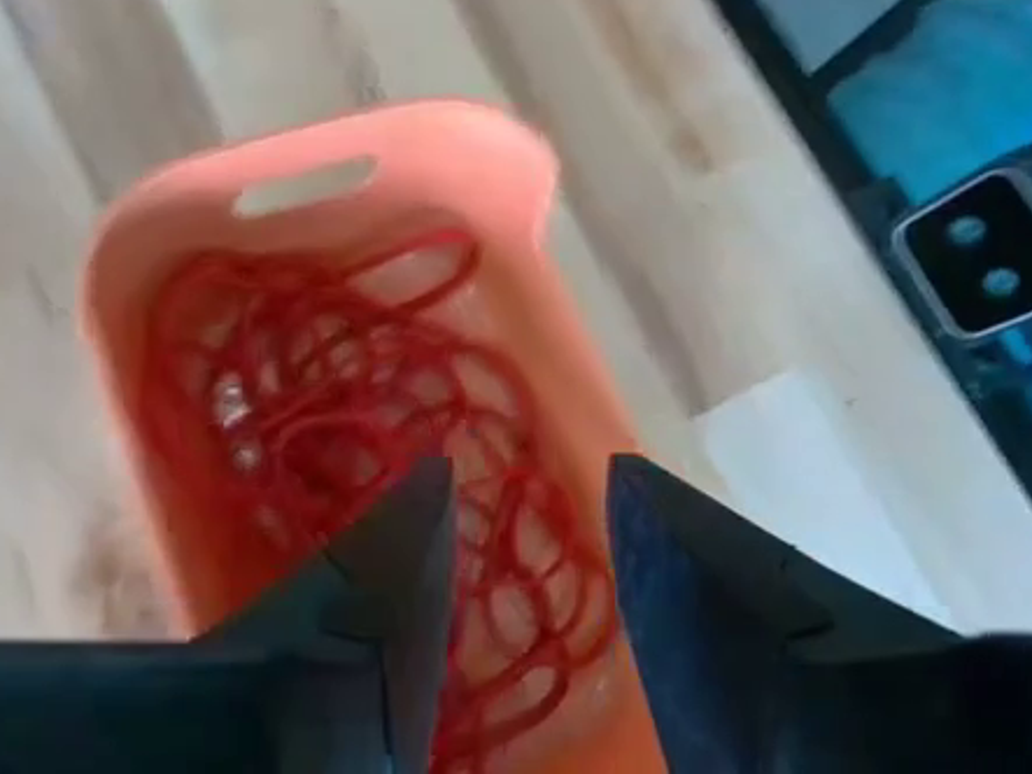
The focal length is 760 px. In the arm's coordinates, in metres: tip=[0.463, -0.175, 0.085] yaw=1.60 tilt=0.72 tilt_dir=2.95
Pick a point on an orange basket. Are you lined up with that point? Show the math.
Orange basket: at (462, 176)
Spot straight below the gripper: (445, 557)
Error right in the picture ≈ -0.004 m
Error up in the picture ≈ 0.085 m
Picture right, in the arm's axes = (cos(yaw), sin(yaw)) = (cos(1.60), sin(1.60)) = (-0.029, 1.000)
Picture up, in the arm's axes = (-sin(yaw), cos(yaw)) = (-1.000, -0.029)
Move = error right × picture right + error up × picture up = -0.004 × (-0.029, 1.000) + 0.085 × (-1.000, -0.029) = (-0.085, -0.006) m
New position = tip + move = (0.463, -0.175) + (-0.085, -0.006) = (0.378, -0.181) m
Length of the move = √((-0.085)² + (-0.006)²) = 0.085 m
Lined up (within 0.02 m)? 0.085 ≥ 0.02, so no
